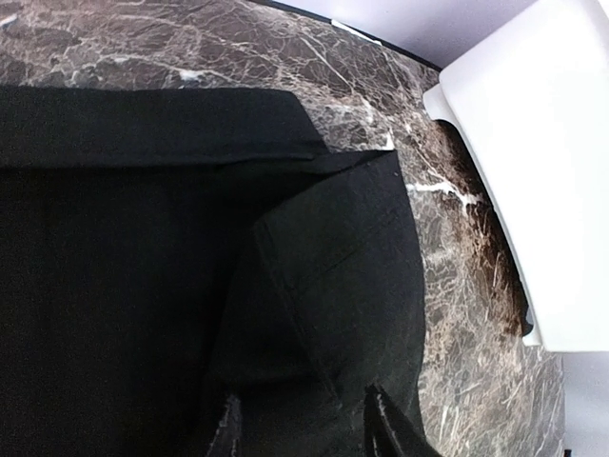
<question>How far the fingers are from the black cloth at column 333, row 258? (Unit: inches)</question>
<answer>roughly 1.9 in</answer>
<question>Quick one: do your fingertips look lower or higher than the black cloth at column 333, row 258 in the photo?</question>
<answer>lower</answer>
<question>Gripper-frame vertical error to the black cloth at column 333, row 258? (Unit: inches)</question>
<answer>1.3 in up</answer>
